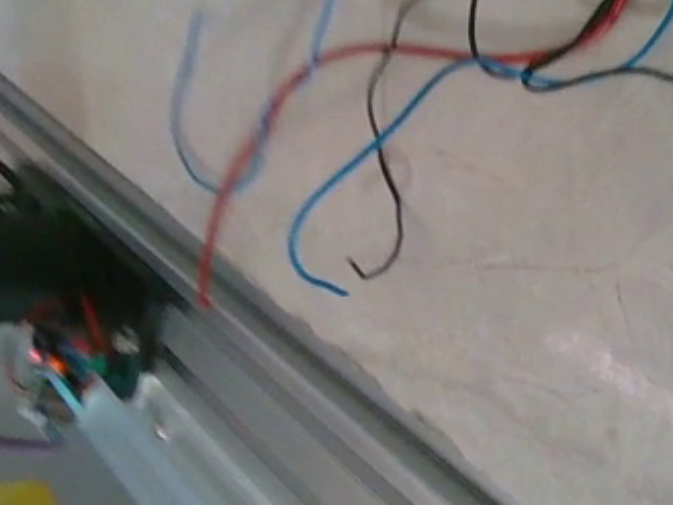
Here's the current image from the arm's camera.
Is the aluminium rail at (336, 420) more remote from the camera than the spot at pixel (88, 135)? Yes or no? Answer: No
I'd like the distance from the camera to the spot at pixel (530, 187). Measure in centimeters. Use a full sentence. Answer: In camera coordinates, the spot at pixel (530, 187) has a depth of 25.4 centimeters.
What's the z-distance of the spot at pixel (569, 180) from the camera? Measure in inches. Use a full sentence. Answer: The camera sees the spot at pixel (569, 180) at a depth of 9.6 inches.
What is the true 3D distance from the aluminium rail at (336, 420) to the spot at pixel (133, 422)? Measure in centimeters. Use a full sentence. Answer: The Euclidean distance from the aluminium rail at (336, 420) to the spot at pixel (133, 422) measures 16.7 centimeters.
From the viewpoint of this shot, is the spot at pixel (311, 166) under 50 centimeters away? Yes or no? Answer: Yes
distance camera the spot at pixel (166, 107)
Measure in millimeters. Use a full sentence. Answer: Looking through the camera, the spot at pixel (166, 107) is about 427 millimeters away.
